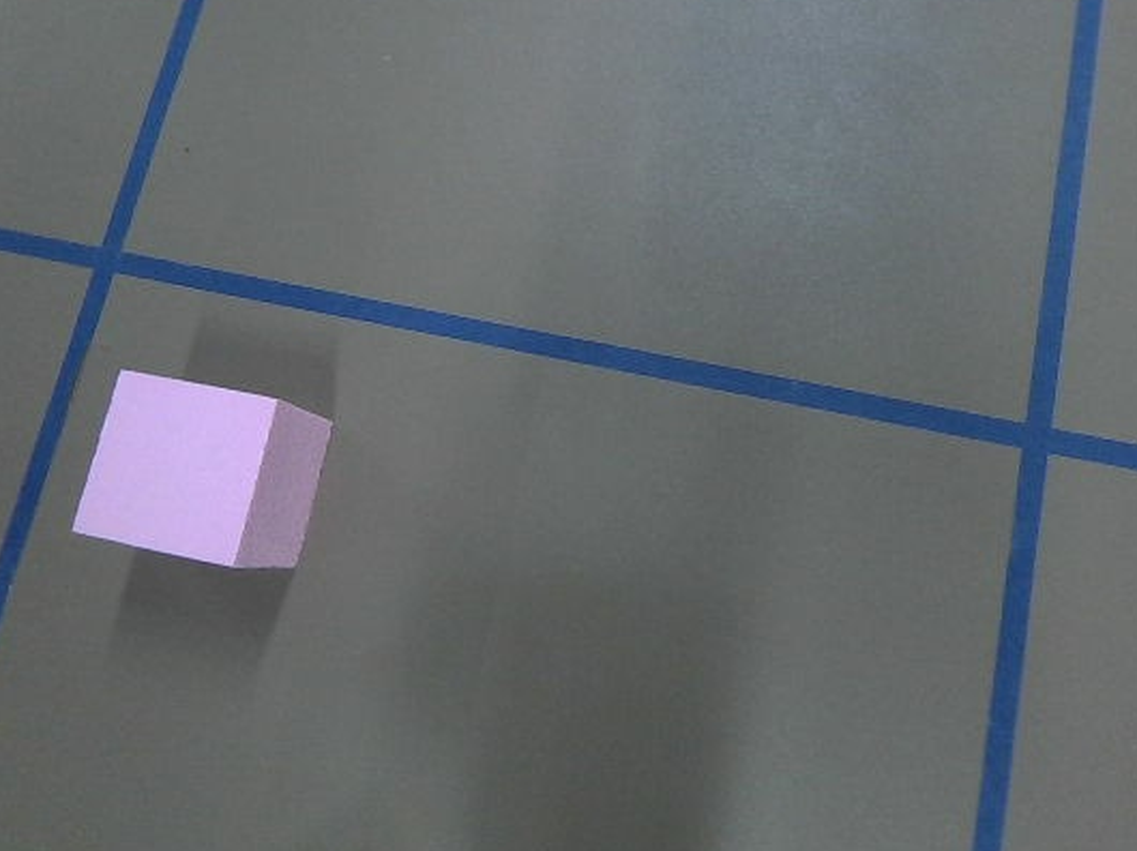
What would you say the width of the light pink cube is in centimeters? No need to be exact. Just the number.

8

